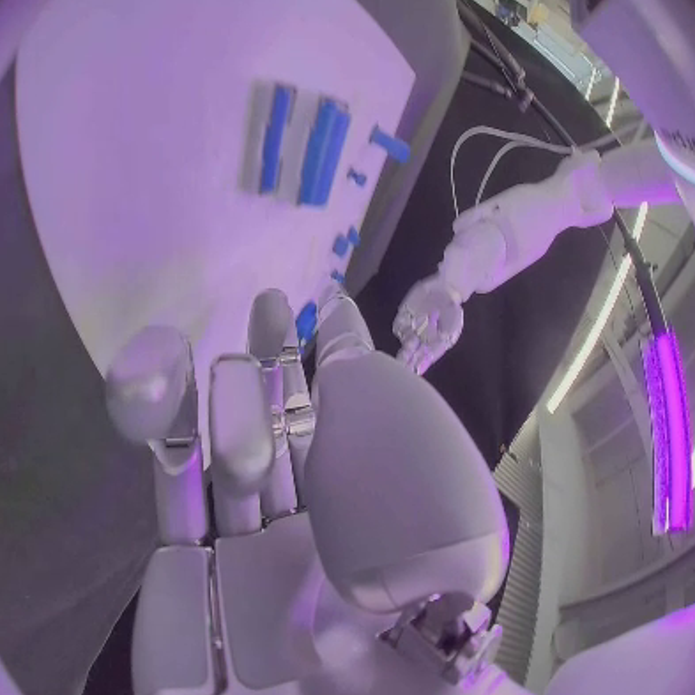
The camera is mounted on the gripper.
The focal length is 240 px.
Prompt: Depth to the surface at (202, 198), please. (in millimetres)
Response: Roughly 105mm.

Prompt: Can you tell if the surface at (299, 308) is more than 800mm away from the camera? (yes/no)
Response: No.

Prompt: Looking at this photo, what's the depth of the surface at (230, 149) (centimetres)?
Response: Roughly 10.4cm.

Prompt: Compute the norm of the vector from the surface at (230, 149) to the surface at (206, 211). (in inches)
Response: Roughly 1.2in.

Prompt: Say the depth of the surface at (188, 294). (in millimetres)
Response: Roughly 130mm.

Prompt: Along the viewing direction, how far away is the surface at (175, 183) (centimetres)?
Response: Roughly 8.6cm.

